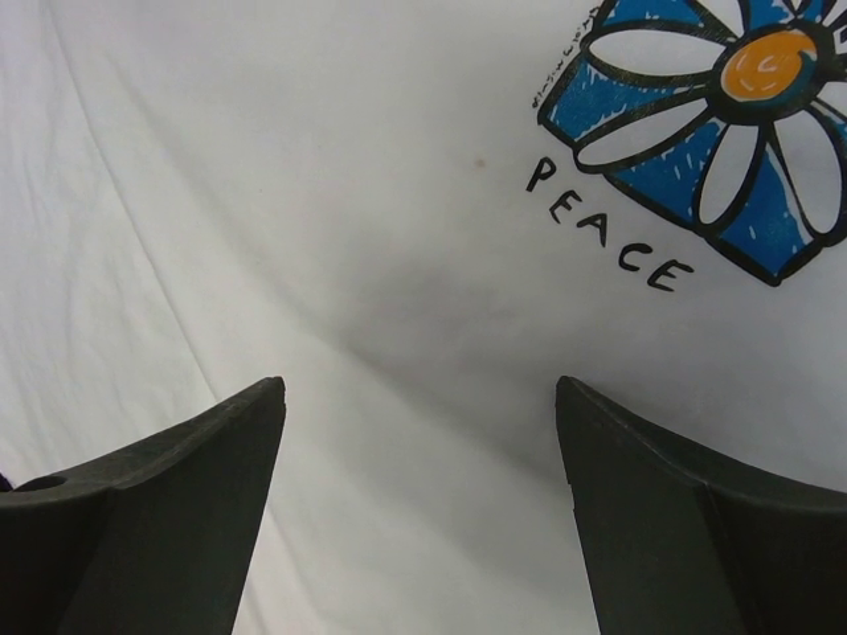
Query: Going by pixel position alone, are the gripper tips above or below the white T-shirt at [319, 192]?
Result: below
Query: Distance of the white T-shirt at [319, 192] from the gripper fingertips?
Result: 7.8 cm
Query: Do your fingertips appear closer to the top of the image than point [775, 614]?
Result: yes
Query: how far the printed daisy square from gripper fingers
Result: 10.1 cm
